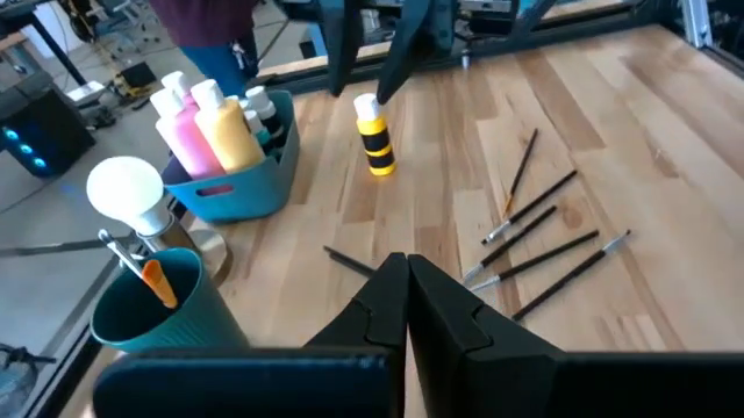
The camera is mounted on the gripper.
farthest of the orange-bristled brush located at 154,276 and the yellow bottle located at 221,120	the yellow bottle
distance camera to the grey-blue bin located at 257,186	433 millimetres
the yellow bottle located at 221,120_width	48 millimetres
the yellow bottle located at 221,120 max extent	97 millimetres
